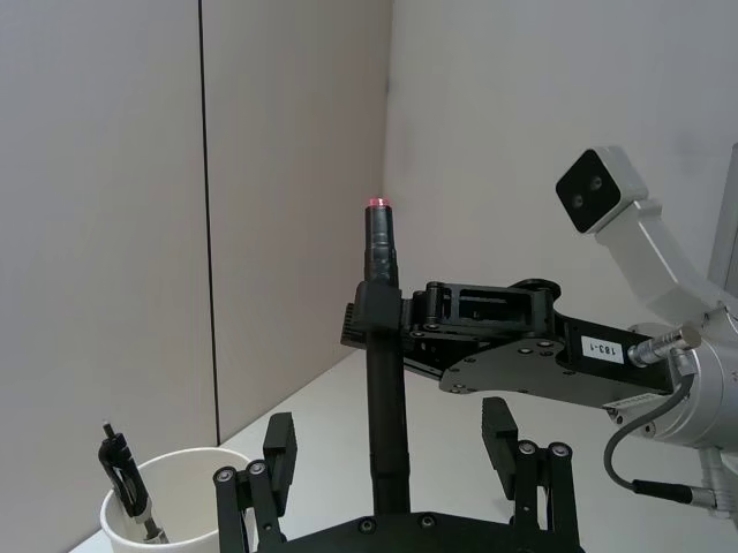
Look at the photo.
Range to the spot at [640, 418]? Approx. 8.6 in
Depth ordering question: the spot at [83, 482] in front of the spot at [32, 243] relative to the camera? No
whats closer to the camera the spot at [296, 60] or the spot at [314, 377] The spot at [296, 60]
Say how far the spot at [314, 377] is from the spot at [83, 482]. Approx. 13.7 in
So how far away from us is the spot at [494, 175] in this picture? Approx. 27.5 in
